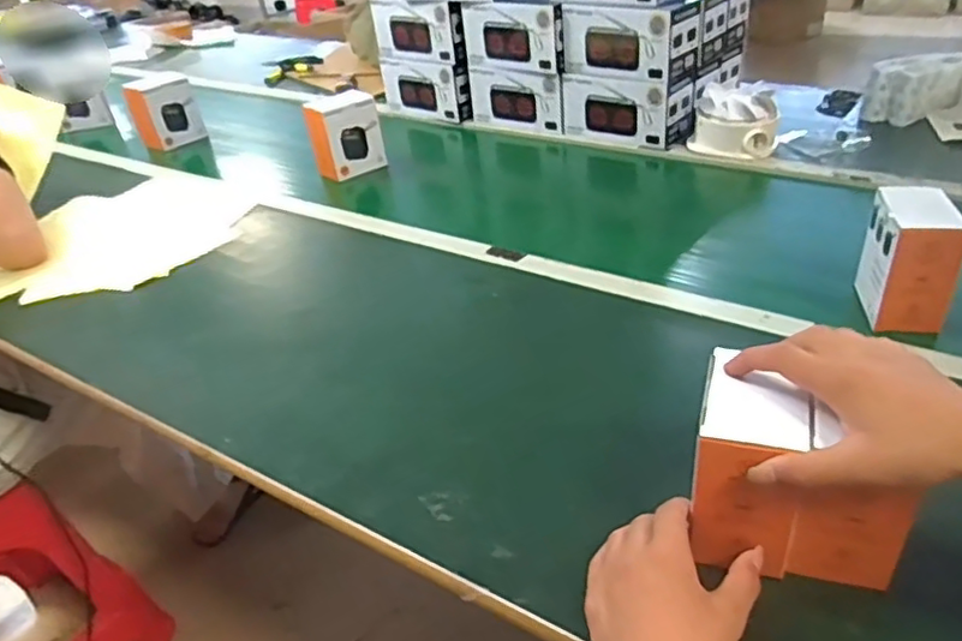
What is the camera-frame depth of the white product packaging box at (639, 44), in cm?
111.3
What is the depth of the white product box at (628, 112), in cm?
117.4
